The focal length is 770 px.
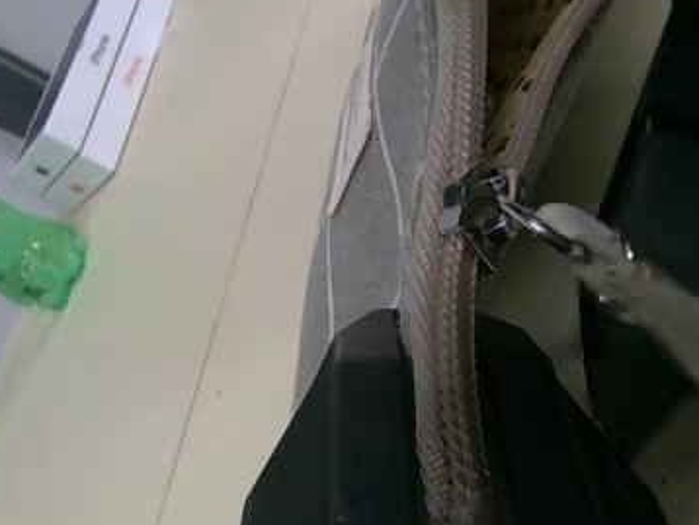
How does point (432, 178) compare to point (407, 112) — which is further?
point (407, 112)

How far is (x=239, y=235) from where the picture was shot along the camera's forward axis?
320mm

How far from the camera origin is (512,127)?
9.3 cm

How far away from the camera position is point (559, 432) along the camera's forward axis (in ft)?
0.219

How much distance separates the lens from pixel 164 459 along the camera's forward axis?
0.292m

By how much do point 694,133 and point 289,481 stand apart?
2.60 inches

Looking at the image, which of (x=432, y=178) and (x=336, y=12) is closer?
(x=432, y=178)

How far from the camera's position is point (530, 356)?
77 mm

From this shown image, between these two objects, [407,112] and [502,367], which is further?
[407,112]

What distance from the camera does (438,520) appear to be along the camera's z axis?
6.2 cm

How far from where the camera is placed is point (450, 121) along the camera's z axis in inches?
3.22

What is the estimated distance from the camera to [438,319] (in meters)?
0.070

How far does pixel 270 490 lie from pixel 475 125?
0.043 m

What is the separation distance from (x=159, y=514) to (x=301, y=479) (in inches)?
9.23

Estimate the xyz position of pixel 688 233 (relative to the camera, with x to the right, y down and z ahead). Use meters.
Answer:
(0.042, -0.004, 0.094)

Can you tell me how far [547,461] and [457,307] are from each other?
0.62 inches

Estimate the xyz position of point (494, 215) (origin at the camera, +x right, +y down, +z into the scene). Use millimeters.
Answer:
(14, -5, 74)

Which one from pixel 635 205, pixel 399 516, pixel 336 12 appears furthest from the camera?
pixel 336 12

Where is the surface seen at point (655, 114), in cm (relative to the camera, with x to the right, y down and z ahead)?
(3.7, -1.8, 9.3)

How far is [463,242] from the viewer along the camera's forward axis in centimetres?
7.3

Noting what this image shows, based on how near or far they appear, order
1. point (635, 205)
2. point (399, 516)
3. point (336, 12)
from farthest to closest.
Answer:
point (336, 12) > point (635, 205) > point (399, 516)

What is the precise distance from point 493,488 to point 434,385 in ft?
0.033
